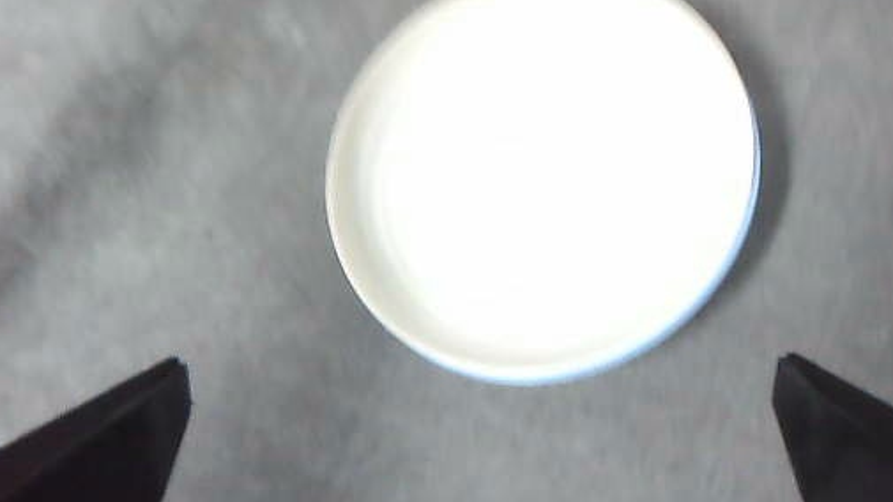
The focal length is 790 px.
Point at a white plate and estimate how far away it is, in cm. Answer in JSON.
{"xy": [543, 167], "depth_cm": 39.2}
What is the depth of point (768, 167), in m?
0.359
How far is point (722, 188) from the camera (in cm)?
34.9
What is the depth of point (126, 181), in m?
0.498
